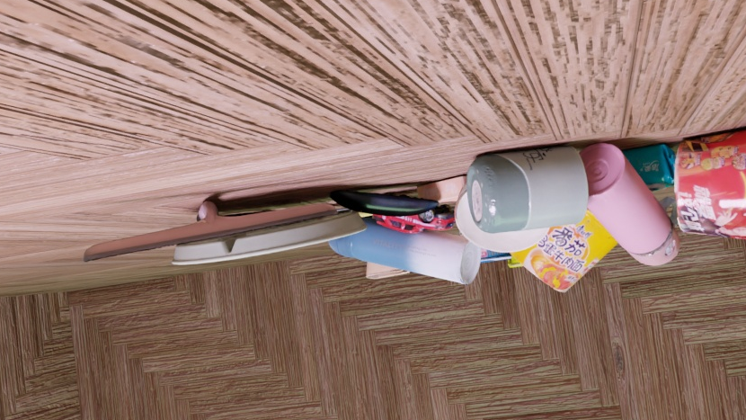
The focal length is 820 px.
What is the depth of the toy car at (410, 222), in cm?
109.6
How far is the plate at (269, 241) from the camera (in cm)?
96.9
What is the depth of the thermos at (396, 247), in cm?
114.3
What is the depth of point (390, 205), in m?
0.999
